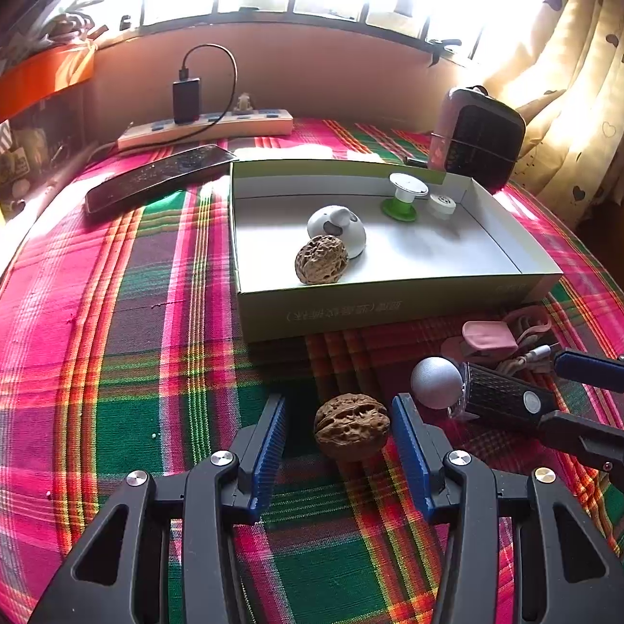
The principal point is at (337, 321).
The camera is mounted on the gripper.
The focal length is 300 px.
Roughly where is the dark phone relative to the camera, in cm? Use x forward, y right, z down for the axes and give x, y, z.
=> 21.4, -17.2, -14.2
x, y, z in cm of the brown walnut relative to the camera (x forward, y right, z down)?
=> 10.4, 0.5, 3.7
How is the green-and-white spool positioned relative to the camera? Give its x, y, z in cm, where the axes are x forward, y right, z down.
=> 22.1, 5.3, -10.5
